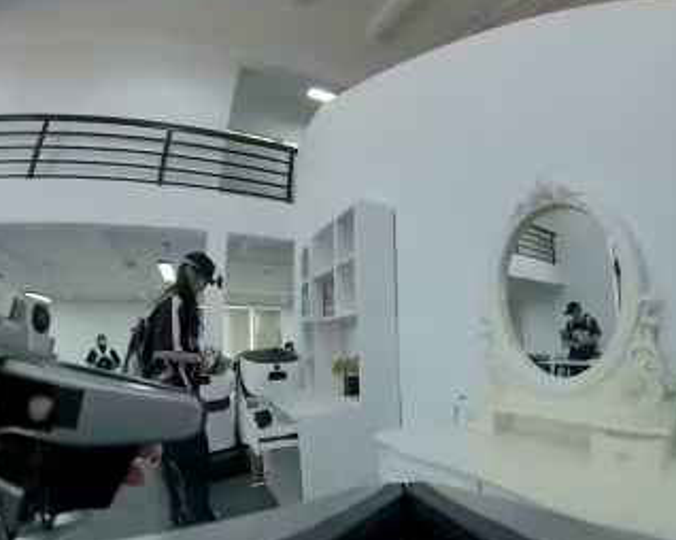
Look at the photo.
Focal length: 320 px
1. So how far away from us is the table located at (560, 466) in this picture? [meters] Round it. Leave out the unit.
0.6
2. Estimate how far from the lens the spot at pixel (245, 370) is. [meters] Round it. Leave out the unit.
2.8
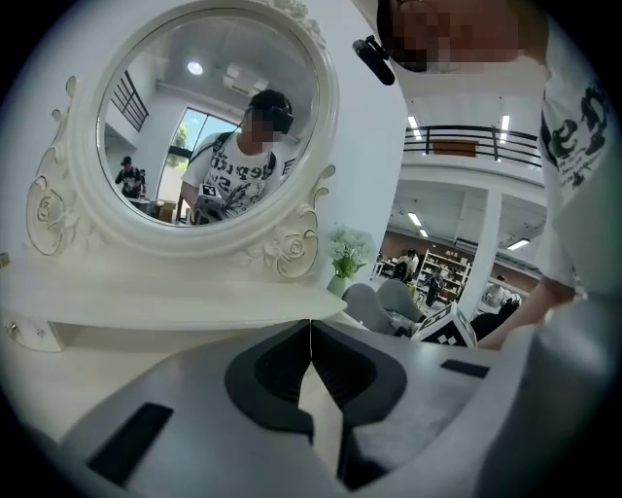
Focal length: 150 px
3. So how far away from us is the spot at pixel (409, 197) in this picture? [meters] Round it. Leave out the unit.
3.3
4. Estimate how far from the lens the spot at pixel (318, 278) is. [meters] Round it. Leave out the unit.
0.4
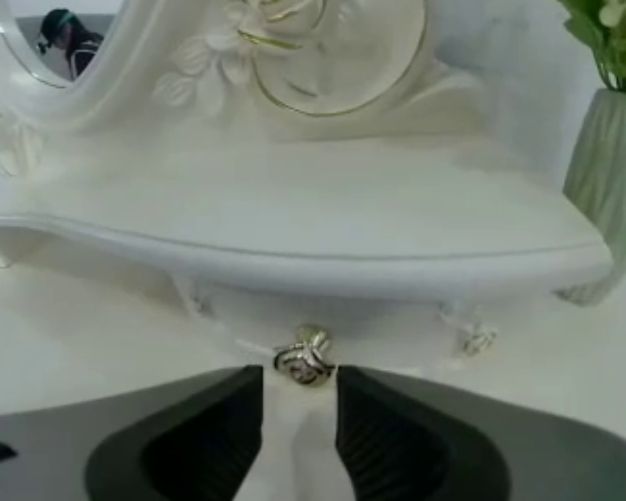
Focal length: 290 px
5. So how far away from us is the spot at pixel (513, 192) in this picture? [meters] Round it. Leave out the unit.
0.1
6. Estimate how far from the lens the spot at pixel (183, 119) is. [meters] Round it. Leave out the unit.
0.2
